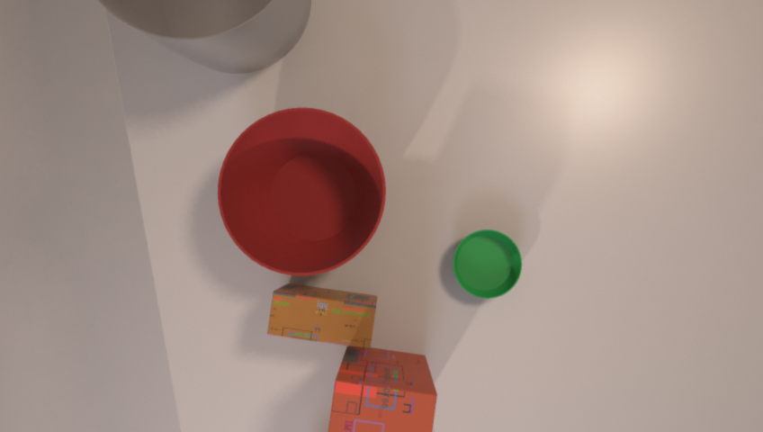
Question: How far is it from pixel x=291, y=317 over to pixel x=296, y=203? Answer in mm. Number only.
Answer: 111

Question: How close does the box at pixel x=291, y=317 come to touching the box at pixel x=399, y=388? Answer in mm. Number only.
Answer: 13

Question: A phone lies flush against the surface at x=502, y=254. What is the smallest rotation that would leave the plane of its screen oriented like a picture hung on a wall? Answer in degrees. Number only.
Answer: 90

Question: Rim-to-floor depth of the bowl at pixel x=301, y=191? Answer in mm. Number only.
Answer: 66

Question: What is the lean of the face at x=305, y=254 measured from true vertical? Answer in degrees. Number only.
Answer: 27

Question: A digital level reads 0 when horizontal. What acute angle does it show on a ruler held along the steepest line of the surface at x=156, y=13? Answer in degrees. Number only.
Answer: 81

